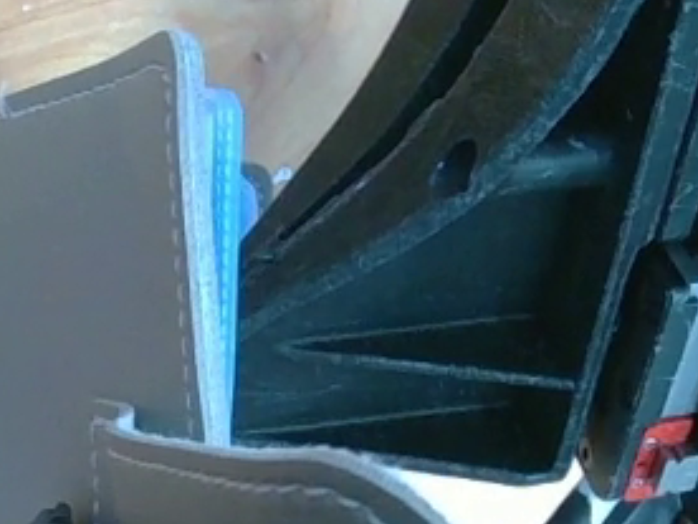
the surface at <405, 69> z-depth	7.0 inches
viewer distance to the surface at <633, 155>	6.1 inches
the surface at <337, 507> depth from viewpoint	3.3 inches
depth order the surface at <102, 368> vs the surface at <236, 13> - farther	the surface at <236, 13>
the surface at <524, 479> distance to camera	7.6 inches
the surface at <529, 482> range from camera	7.6 inches
